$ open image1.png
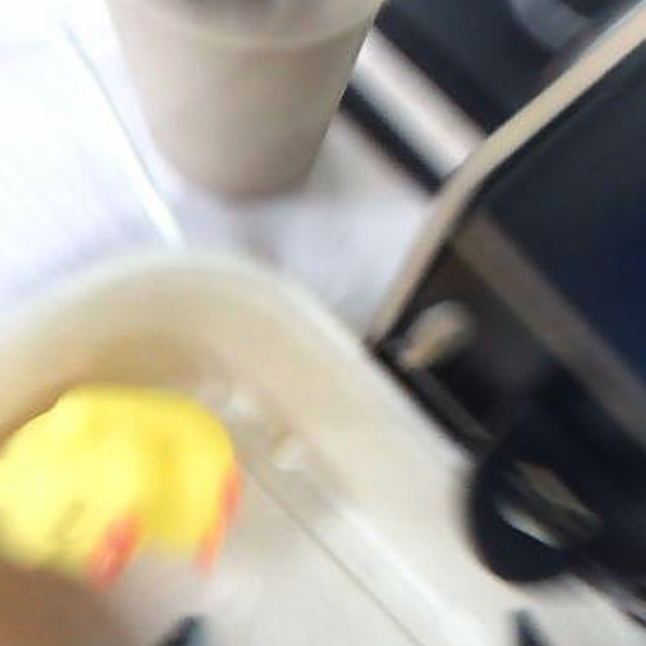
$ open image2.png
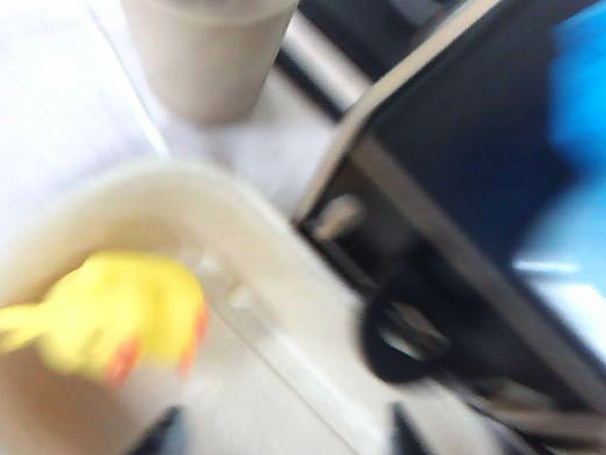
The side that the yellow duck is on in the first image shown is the left.
